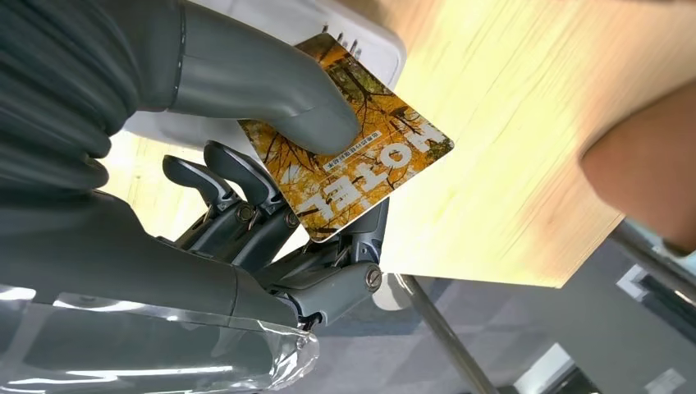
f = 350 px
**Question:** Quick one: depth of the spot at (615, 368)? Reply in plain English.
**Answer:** The spot at (615, 368) is at a depth of 74.5 centimetres.

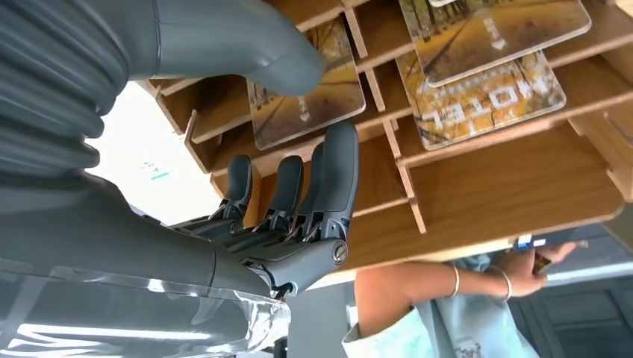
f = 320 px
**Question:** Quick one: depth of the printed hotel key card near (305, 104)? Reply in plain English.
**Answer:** The printed hotel key card near (305, 104) is at a depth of 14.3 centimetres.

